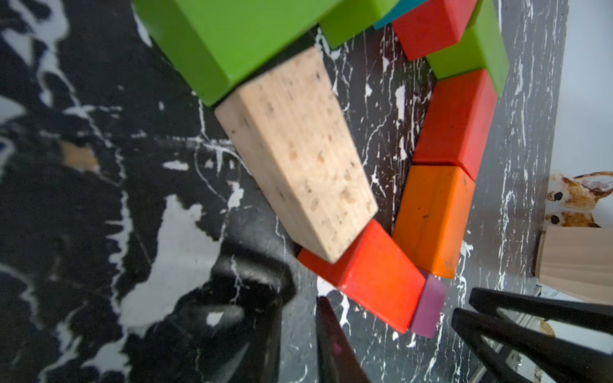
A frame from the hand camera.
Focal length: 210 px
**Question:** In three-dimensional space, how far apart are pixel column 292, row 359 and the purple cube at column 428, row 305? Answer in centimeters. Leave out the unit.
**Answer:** 7.3

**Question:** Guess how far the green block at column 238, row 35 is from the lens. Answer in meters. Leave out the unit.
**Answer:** 0.049

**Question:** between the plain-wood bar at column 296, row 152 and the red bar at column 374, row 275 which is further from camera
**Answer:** red bar

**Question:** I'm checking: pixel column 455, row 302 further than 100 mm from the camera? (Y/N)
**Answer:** Y.

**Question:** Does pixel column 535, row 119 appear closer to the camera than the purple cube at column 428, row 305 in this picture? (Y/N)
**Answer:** N.

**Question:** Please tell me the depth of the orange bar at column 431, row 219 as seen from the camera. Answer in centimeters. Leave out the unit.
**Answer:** 12.3

